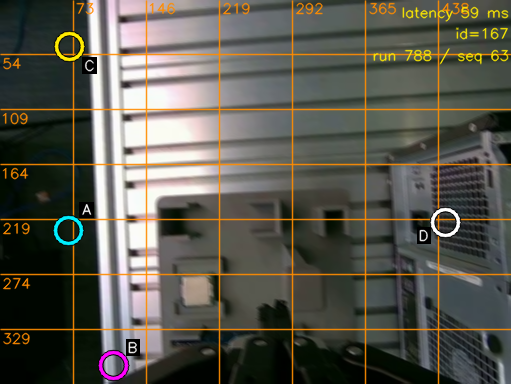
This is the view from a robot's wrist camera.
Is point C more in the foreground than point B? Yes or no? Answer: No
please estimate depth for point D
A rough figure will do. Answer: 28 cm
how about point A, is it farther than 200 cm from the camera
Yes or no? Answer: No
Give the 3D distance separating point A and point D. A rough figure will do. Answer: 135 cm
